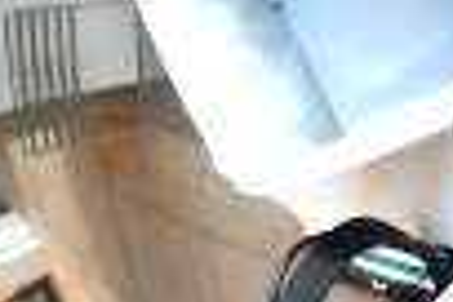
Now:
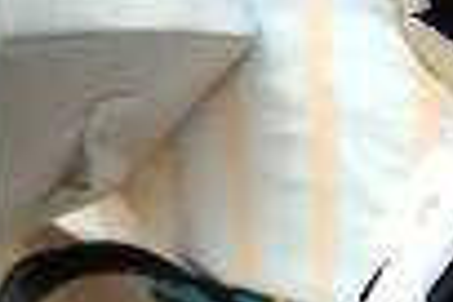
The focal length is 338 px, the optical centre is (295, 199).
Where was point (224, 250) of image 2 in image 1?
out of view
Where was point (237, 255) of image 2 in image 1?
out of view
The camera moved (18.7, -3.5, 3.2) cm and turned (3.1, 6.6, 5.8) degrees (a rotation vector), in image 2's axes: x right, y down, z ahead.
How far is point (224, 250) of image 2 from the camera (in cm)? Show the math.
In image 1: out of view, so can't triangulate
Depth ≈ 28.1 cm
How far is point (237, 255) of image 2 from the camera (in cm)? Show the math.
In image 1: out of view, so can't triangulate
Depth ≈ 27.6 cm
